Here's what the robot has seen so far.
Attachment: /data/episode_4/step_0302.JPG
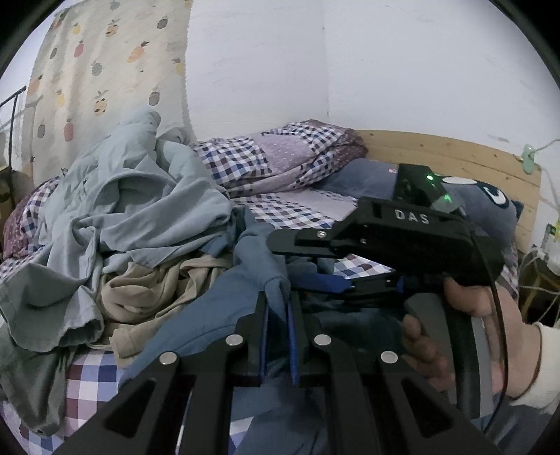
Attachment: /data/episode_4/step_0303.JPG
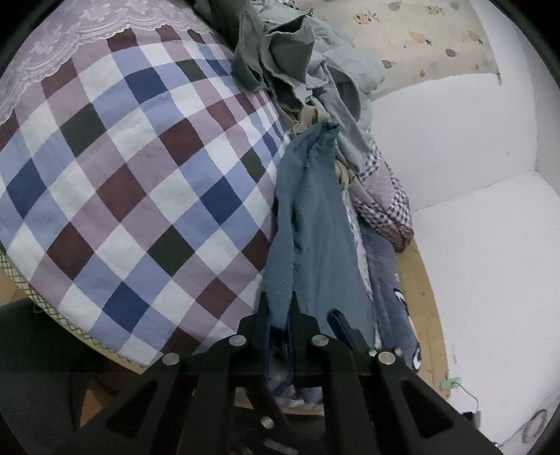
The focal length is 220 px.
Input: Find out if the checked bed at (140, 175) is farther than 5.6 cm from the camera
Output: yes
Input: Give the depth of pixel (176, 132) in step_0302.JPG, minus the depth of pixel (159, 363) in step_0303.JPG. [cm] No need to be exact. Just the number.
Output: 62
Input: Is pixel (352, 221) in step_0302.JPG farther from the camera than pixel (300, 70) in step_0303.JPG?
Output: no
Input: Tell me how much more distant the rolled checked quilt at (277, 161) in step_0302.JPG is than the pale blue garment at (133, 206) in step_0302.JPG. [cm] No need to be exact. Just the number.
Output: 50
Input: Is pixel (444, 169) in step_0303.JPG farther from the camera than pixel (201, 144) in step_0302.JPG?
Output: yes
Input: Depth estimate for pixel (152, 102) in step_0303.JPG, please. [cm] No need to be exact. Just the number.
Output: 9
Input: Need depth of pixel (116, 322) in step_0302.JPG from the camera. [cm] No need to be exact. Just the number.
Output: 20
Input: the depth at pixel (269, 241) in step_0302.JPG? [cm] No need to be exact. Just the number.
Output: 15
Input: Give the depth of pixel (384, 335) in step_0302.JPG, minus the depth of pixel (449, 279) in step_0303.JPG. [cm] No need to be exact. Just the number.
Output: -91
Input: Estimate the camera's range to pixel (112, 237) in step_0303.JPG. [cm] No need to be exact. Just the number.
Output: 9
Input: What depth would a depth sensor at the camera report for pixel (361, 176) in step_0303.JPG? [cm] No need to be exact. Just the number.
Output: 96
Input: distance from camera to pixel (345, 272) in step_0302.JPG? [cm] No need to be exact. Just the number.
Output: 39
